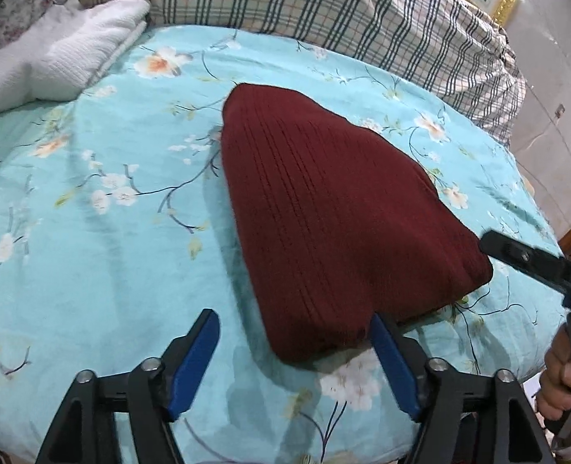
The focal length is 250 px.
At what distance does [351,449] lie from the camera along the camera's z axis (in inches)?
4.44

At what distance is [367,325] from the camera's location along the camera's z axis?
0.12m

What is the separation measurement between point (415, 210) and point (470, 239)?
7.9 cm

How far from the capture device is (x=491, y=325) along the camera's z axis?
197mm

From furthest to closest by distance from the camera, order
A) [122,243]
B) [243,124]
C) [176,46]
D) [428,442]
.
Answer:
[176,46] → [243,124] → [122,243] → [428,442]

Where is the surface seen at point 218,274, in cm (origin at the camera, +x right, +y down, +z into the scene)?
(-4.4, 2.7, 15.9)

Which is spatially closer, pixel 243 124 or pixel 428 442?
pixel 428 442

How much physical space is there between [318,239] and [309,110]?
0.14m

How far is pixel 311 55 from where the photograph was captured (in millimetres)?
442

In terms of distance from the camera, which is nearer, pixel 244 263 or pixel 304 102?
pixel 244 263

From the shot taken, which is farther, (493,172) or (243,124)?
(493,172)

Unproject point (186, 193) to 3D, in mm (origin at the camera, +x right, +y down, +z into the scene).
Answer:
(-79, -31, 191)

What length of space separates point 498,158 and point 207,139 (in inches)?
32.85

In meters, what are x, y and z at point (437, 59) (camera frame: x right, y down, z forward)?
(0.400, -0.475, 0.480)

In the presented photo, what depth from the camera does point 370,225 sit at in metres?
0.15

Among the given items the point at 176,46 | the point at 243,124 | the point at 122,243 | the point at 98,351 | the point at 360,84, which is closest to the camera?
the point at 98,351

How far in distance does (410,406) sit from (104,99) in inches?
15.31

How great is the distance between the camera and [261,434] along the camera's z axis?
10.8 centimetres

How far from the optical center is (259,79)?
13.92 inches

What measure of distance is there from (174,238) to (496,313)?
13.13 inches

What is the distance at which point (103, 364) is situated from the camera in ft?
0.33

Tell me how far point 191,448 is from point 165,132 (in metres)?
0.27

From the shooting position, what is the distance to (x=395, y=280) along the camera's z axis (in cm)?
14.5
